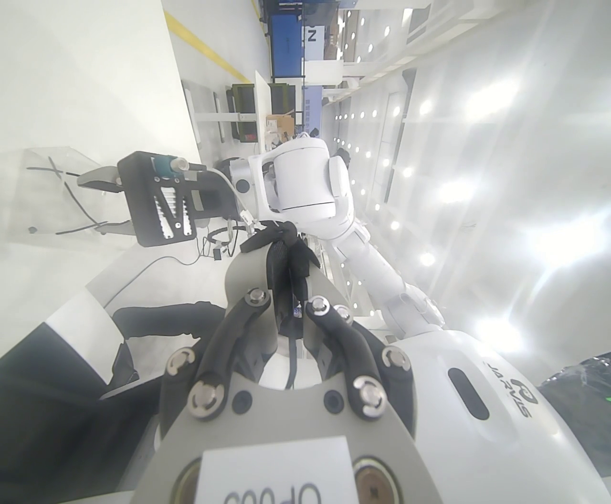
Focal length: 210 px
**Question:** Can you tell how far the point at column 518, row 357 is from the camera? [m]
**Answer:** about 3.223 m

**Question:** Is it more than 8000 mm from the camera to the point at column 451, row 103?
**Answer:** nope

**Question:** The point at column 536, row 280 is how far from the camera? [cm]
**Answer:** about 305.2 cm

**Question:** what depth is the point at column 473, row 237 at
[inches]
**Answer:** about 148.8 in

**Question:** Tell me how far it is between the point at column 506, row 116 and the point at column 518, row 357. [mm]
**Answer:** about 3719 mm

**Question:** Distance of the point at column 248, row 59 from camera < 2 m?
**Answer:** nope

